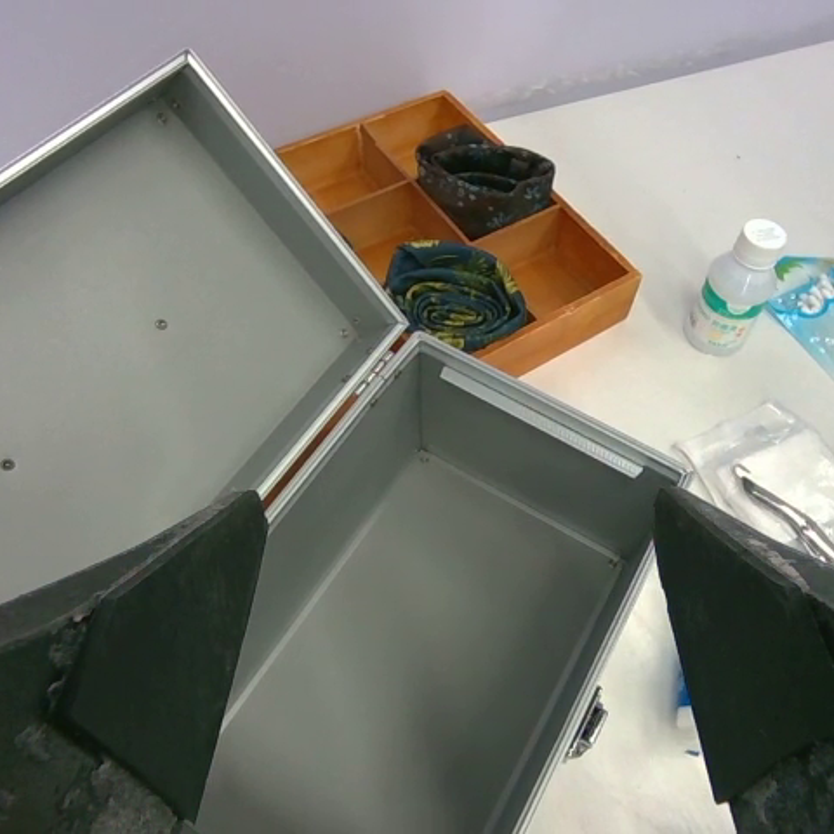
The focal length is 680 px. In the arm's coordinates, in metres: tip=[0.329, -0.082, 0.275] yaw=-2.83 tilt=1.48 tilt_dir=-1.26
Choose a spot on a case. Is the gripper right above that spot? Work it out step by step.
Case: pixel (145, 334)
Where the gripper would land: (455, 722)
Error right in the picture ≈ -0.139 m
Error up in the picture ≈ 0.132 m
Picture right, in the arm's axes = (cos(yaw), sin(yaw)) = (cos(-2.83), sin(-2.83)) = (-0.952, -0.307)
Picture up, in the arm's axes = (-sin(yaw), cos(yaw)) = (0.307, -0.952)
Move = error right × picture right + error up × picture up = -0.139 × (-0.952, -0.307) + 0.132 × (0.307, -0.952) = (0.173, -0.083) m
Goal = tip + move = (0.329, -0.082) + (0.173, -0.083) = (0.502, -0.165) m
Distance to move = √(0.173² + (-0.083)²) = 0.192 m
Lined up (within 0.02 m)? 0.192 ≥ 0.02, so no
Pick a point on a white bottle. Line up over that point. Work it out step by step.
White bottle: pixel (739, 287)
Where the gripper would land: (455, 722)
Error right in the picture ≈ 0.189 m
Error up in the picture ≈ 0.257 m
Picture right, in the arm's axes = (cos(yaw), sin(yaw)) = (cos(-2.83), sin(-2.83)) = (-0.952, -0.307)
Picture up, in the arm's axes = (-sin(yaw), cos(yaw)) = (0.307, -0.952)
Move = error right × picture right + error up × picture up = 0.189 × (-0.952, -0.307) + 0.257 × (0.307, -0.952) = (-0.101, -0.303) m
Goal = tip + move = (0.329, -0.082) + (-0.101, -0.303) = (0.228, -0.385) m
Distance to move = √((-0.101)² + (-0.303)²) = 0.319 m
Lined up before the move (within 0.02 m)? 0.319 ≥ 0.02, so no
